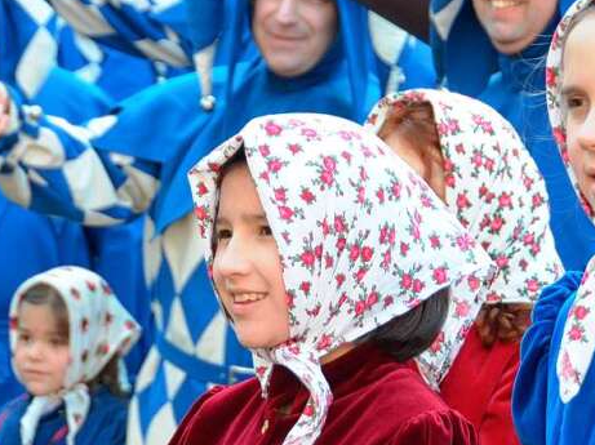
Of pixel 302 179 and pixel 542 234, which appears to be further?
pixel 542 234

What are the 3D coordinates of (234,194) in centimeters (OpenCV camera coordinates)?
(-8, -4, 581)

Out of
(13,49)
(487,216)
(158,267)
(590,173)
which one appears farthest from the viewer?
(13,49)

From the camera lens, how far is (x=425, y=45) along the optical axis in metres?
9.71

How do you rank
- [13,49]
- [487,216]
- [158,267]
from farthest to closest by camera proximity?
[13,49] → [158,267] → [487,216]

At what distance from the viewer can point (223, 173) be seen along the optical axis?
5.86 metres

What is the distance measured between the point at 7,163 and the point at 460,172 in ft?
9.72

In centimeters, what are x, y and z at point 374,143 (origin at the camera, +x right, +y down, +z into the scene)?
(10, -10, 585)

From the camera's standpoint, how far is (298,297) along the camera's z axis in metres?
5.62

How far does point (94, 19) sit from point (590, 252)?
10.1 ft

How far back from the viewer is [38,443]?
9.94m

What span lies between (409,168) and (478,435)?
0.37 m

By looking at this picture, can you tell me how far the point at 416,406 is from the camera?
5.53m

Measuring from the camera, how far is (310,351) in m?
5.66

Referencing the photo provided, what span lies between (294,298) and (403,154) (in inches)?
52.5

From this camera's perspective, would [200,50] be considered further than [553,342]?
Yes

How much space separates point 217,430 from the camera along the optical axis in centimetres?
603

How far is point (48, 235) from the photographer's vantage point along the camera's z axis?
36.1ft

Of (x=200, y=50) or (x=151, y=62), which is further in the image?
(x=151, y=62)

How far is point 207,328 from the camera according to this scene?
9.23 metres

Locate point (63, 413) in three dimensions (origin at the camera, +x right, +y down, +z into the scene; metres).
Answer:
(-0.51, 0.42, 10.02)

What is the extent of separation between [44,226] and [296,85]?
1753 millimetres

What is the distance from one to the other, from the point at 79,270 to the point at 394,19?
147 cm
